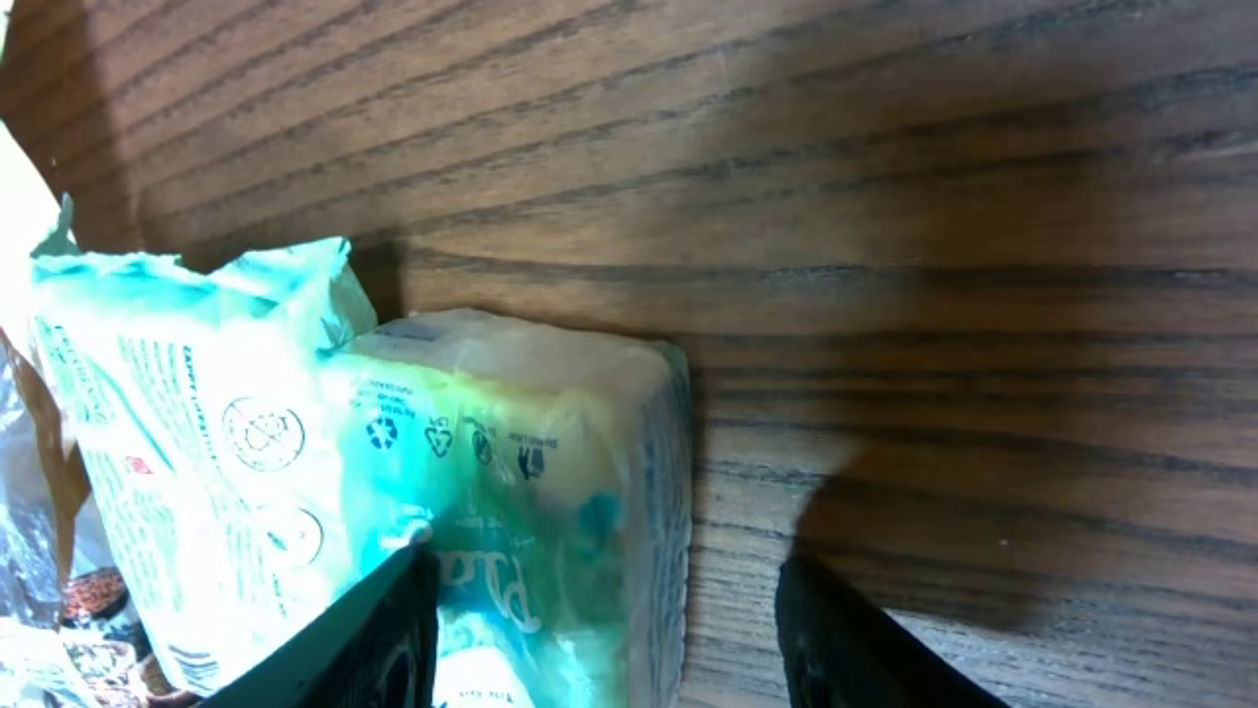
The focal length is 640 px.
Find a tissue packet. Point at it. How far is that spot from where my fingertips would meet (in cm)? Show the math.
Where the fingertips would meet: pixel (622, 585), depth ≈ 9.5 cm
Tissue packet: pixel (514, 421), depth ≈ 7.9 cm
Ahead = object depth - fingertip depth = 7.9 - 9.5 = -1.6 cm
Right of the fingertips ≈ -1.3 cm
Down from the fingertips ≈ -2.6 cm
Distance = √(ahead² + right² + down²) = √((-1.6)² + (-1.3)² + (-2.6)²) = 3.3 cm
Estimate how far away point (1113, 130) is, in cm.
6.7
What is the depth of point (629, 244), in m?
0.094
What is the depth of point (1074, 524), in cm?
8.0
